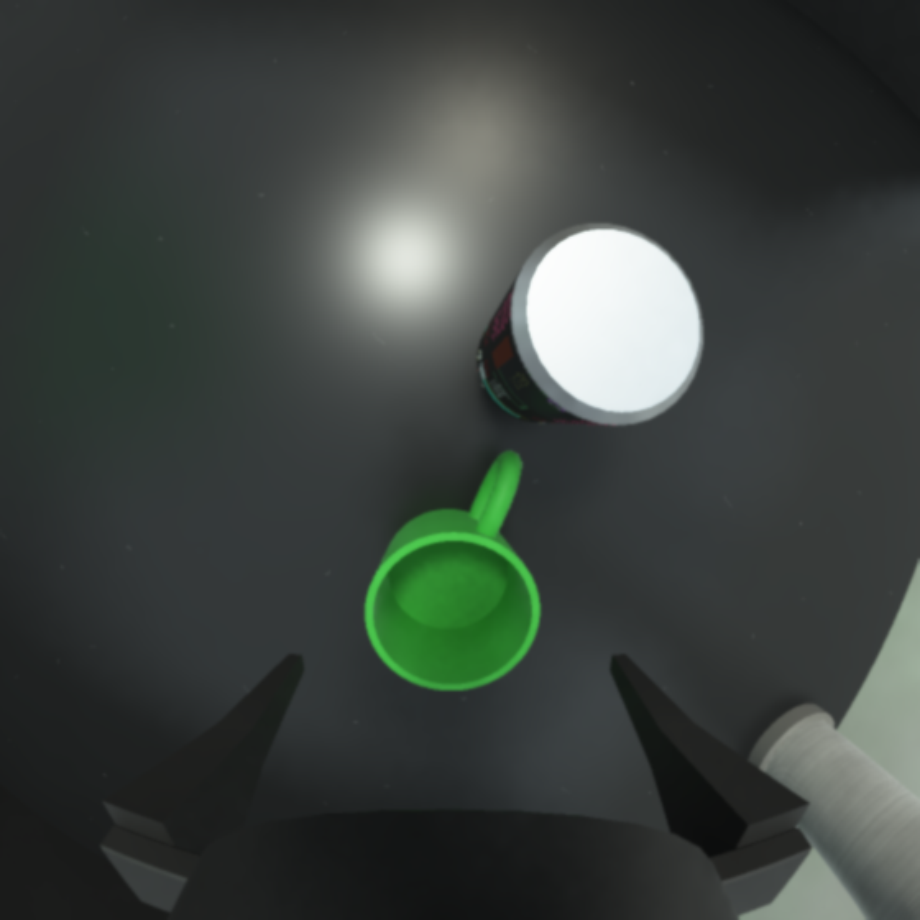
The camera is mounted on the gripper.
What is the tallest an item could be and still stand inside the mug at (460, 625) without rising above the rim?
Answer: 59 millimetres
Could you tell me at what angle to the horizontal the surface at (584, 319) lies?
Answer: 0 deg
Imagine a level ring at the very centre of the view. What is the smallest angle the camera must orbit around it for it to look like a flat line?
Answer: 84 deg
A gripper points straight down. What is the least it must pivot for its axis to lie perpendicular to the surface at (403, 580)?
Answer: 0 deg
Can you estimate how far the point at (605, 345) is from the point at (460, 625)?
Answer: 186 millimetres
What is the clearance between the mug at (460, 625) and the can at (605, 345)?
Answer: 17 millimetres
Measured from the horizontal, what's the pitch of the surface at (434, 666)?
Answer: 88 deg
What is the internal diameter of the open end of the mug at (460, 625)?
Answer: 70 millimetres
